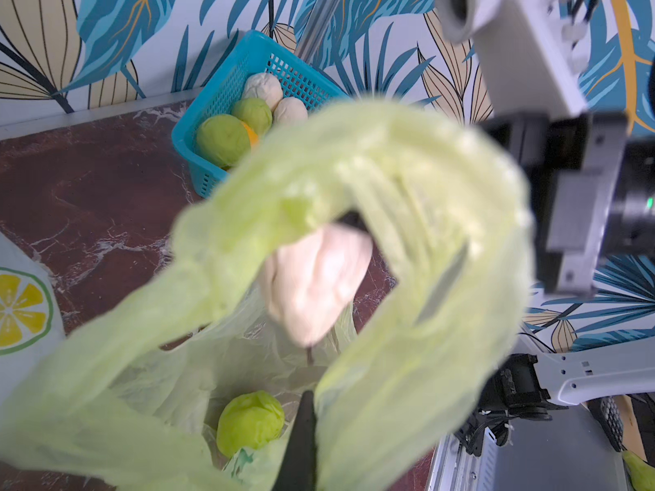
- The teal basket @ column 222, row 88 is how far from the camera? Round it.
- 43 cm.
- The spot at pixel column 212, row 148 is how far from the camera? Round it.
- 36 cm.
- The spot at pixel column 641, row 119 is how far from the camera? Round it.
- 49 cm.
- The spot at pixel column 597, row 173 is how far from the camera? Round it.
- 10 cm.
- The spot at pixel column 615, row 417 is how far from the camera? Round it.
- 77 cm.
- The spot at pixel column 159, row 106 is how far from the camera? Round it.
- 46 cm.
